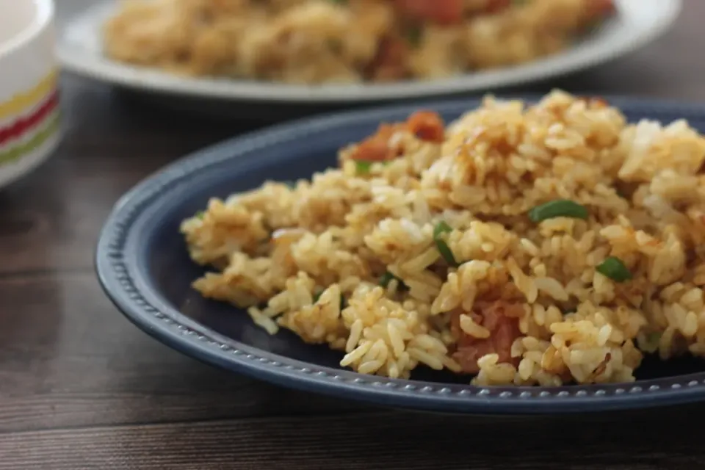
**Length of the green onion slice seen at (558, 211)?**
0.6 in

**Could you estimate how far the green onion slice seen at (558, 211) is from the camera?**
15.2 in

